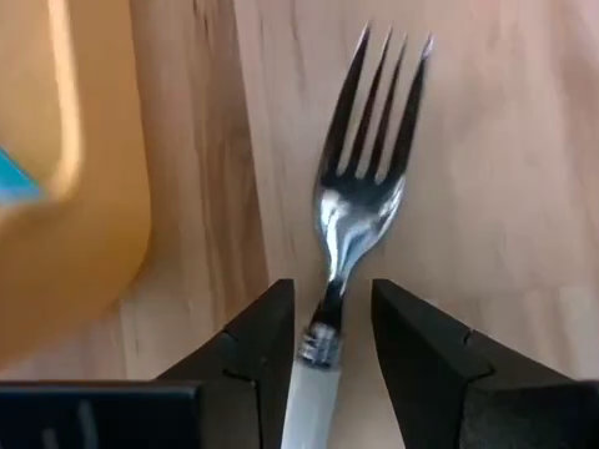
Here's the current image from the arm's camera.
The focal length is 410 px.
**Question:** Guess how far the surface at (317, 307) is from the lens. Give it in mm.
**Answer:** 112 mm

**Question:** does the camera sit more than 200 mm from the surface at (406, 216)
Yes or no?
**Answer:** no

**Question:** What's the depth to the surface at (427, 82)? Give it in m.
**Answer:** 0.117 m

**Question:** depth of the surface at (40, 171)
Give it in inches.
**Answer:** 4.6 in

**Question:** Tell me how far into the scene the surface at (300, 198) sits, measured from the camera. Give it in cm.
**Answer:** 11.6 cm

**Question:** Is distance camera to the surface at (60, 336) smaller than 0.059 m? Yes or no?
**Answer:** no

